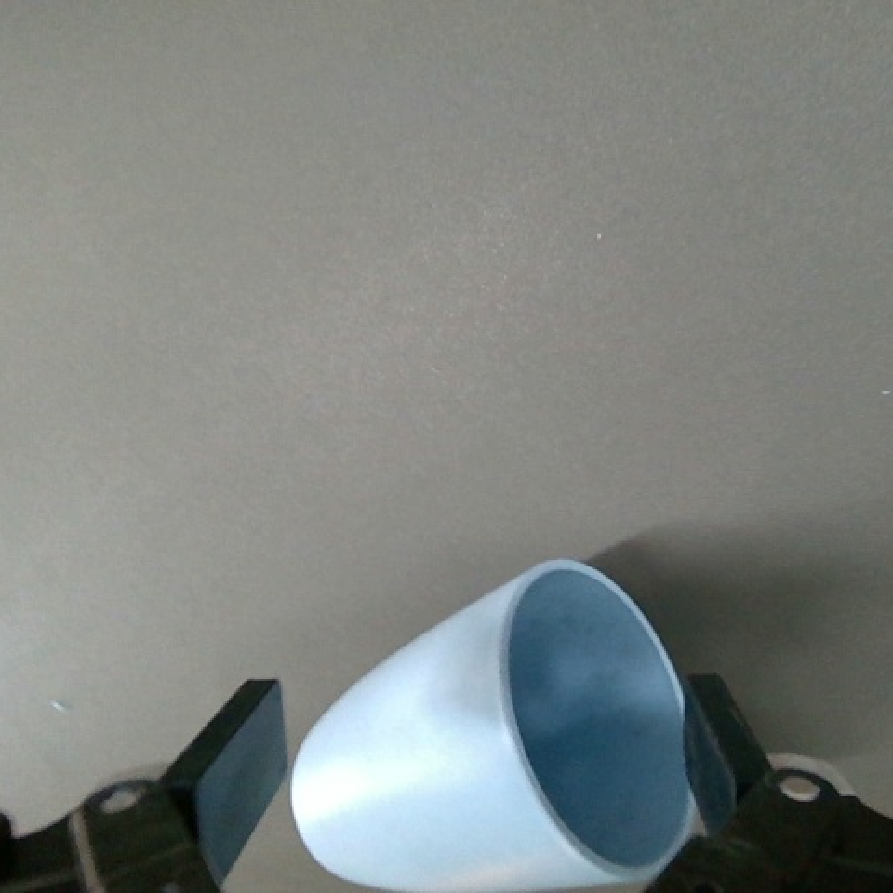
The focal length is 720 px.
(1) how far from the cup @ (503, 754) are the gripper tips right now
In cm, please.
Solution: approximately 1.5 centimetres
